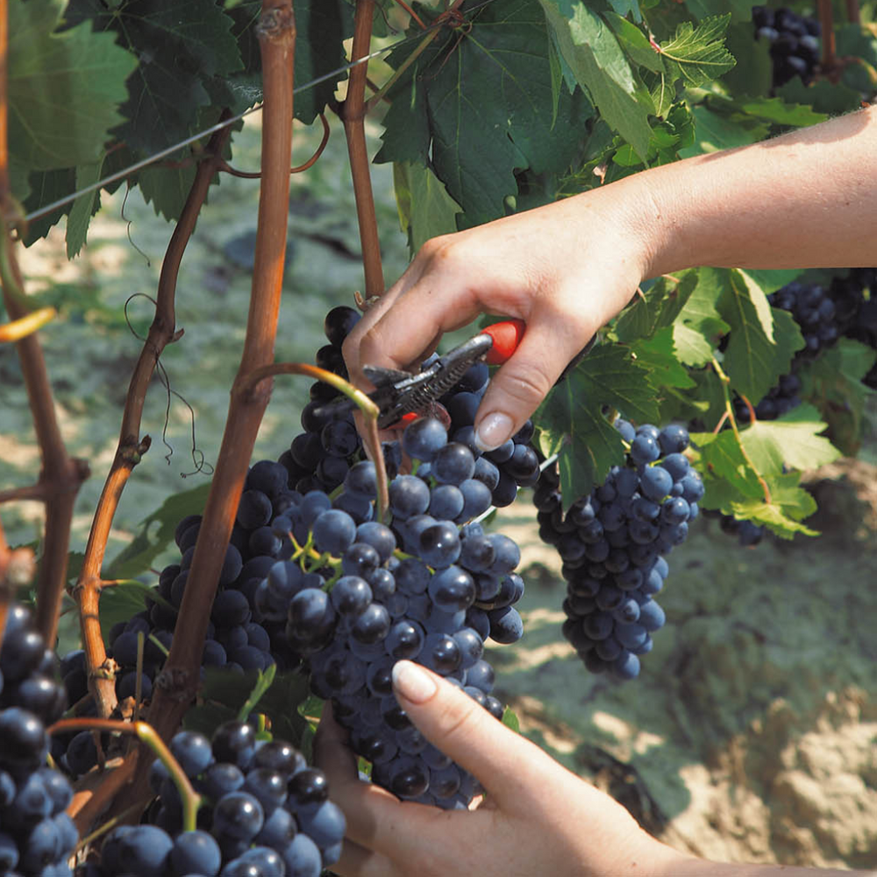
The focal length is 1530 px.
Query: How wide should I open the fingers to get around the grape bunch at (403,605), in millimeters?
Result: 130 millimeters
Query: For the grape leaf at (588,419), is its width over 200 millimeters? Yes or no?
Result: No
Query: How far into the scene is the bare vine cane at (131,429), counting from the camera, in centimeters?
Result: 87 centimeters
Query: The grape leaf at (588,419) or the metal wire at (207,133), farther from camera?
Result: The grape leaf
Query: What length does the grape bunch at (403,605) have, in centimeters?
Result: 18 centimeters
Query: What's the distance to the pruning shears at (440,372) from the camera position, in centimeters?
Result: 78 centimeters
